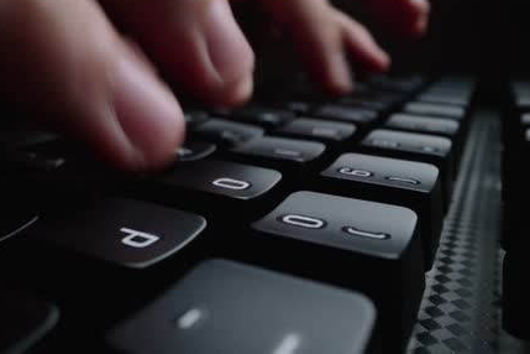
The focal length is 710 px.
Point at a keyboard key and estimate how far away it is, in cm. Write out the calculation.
Pixel: (124, 232)
Edge pixels: (35, 232), (200, 232)
Span in the image = 200 - 35 = 165 px
True span ≈ 1.5 cm
Depth = focal length * true span / span in the image = 710 * 1.5 / 165 = 6.5 cm
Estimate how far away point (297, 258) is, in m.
0.063
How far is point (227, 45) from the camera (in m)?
0.080
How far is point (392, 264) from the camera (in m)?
0.059
